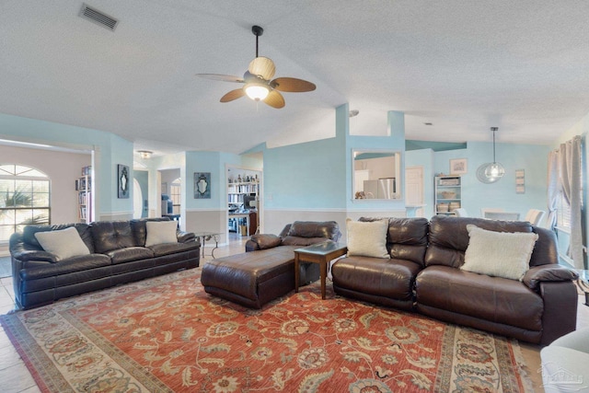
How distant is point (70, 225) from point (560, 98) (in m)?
6.92

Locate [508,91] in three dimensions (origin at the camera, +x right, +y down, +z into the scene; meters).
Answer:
(2.79, -1.37, 3.36)

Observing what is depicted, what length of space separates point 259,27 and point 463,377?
3.56 meters

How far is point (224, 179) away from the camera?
6746 millimetres

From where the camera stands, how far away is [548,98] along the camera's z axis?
3447 mm

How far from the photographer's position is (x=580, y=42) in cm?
222

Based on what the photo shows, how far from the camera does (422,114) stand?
505cm

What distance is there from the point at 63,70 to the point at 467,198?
8556 millimetres

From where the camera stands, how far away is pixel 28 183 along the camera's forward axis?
237 inches

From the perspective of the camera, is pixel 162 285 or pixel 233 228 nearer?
pixel 162 285

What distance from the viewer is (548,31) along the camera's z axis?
7.02 ft

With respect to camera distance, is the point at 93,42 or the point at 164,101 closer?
the point at 93,42

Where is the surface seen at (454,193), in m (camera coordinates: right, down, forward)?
(4.49, -0.08, 7.26)

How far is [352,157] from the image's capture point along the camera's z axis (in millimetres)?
5254

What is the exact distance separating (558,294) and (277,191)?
16.6 feet

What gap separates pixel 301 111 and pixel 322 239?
277 centimetres

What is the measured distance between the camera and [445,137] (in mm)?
6812

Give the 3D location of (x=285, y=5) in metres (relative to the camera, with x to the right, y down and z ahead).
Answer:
(-0.08, -1.81, 2.44)

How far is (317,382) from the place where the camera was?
1614 mm

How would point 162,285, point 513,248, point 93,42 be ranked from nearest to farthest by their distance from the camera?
point 513,248, point 93,42, point 162,285

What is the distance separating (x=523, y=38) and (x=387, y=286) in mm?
2540

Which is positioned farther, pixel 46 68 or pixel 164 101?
pixel 164 101

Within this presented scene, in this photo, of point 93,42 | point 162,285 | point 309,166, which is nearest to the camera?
point 93,42
